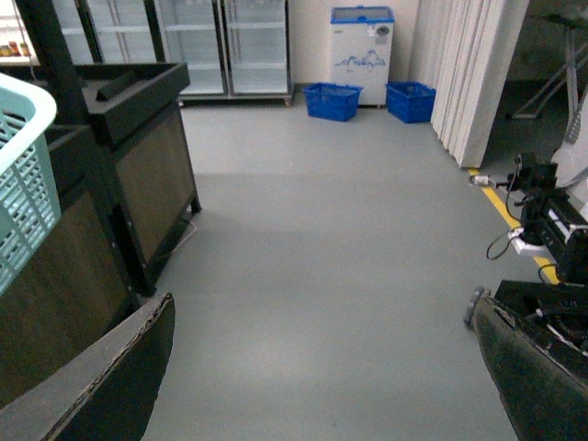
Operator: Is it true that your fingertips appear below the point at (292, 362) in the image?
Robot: No
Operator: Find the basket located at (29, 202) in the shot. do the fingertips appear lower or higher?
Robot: Lower
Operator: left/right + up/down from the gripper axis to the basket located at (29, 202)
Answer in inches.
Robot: Left 10.7 in; down 3.6 in
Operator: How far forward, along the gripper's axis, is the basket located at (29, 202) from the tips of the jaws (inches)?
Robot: 9.7 in
